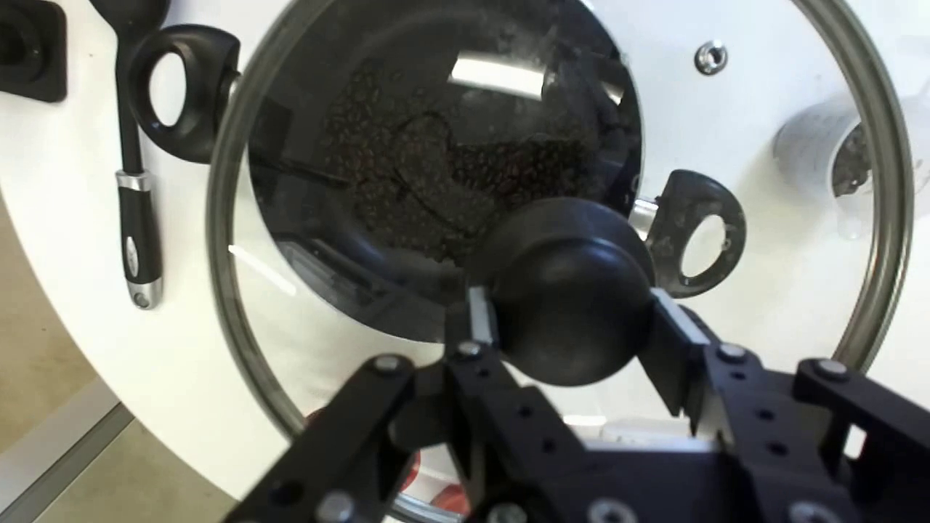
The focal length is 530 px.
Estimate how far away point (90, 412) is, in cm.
80.3
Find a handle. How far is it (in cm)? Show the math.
Location: (695, 198)
Opposite edges: (652, 225), (743, 250)
Size in pixels = sqrt((743 - 652)^2 + (250 - 225)^2) = 94 px
True size: about 6.0 cm
Depth = focal length * true size / size in pixels = 530 * 6.0 / 94 = 33.8 cm
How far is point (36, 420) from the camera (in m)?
1.389
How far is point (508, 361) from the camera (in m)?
0.163
